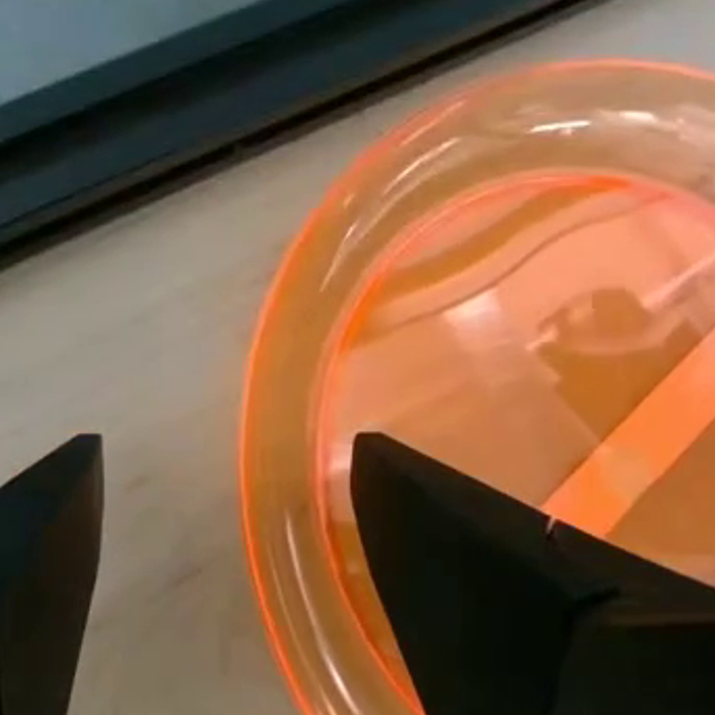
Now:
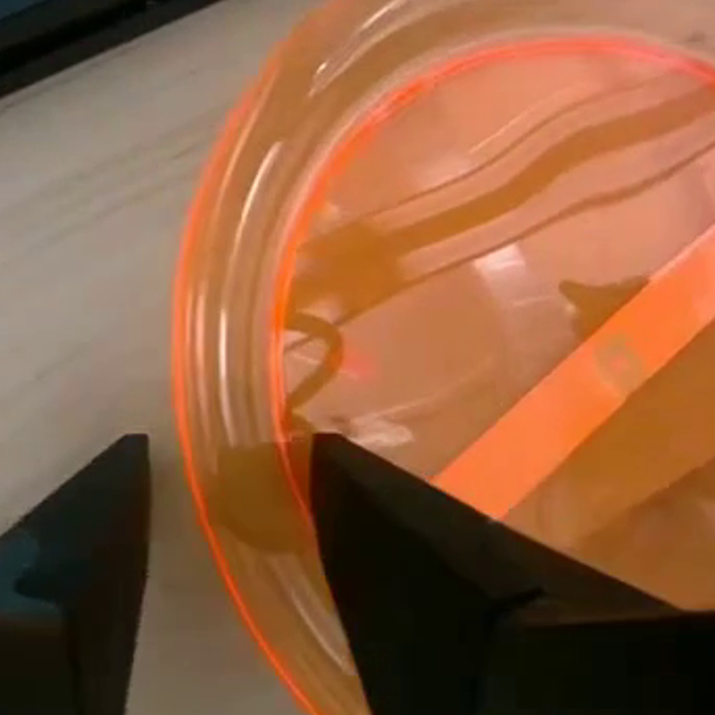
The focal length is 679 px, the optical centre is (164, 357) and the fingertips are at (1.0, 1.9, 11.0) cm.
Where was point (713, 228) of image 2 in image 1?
[704, 341]
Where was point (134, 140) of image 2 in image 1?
[214, 269]
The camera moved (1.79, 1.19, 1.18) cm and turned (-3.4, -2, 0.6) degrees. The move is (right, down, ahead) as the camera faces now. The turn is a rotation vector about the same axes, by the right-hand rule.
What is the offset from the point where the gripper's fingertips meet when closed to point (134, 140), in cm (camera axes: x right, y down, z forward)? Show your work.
In image 1: (214, 269)
Lens distortion: small
Corrected for the turn = (214, 269) rotated by (3.4, 2, -0.6) degrees = (237, 227)
Parallax in x = 237 - 134 = 103 px
Pixels from centre = 237 - 164 = 73 px
Depth = (focal length * move right - pixels from centre * move ahead) / parallax = (679 * 1.79 - 73 * 1.18) / 103 = (1215.41 - 86.14) / 103 = 1129.27 / 103 = 11.0 cm
Right of the camera = (x - centre x) * depth / focal length = (134 - 164) * 11.0 / 679 = -0.5 cm
Down from the camera = (y - centre y) * depth / focal length = (140 - 357) * 11.0 / 679 = -3.5 cm
From the fingertips = (right, down, depth) - fingertips = (-0.5, -3.5, 11.0) - (1.0, 1.9, 11.0) = (-1.5, -5.4, 0.0) cm
Is that point where the fingertips would close? no
